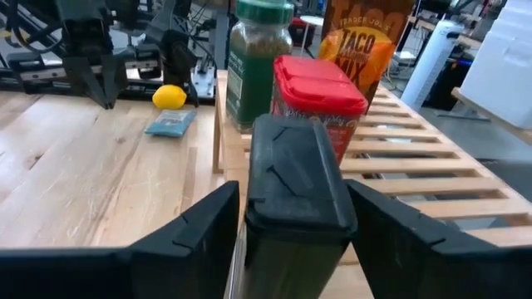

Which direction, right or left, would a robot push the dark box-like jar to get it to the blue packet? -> Left
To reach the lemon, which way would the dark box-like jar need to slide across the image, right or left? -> Left
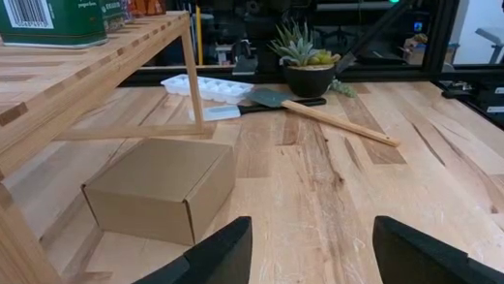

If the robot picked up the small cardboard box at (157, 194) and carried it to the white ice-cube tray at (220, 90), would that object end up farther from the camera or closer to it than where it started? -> Farther
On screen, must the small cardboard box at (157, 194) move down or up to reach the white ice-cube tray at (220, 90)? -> Up
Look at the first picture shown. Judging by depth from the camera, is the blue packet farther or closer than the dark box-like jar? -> Farther
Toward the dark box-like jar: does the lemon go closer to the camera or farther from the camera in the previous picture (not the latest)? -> Closer
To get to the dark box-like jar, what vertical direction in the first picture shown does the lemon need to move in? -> Down
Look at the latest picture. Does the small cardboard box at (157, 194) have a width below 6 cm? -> No
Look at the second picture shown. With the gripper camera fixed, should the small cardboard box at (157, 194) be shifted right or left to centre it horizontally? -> Right
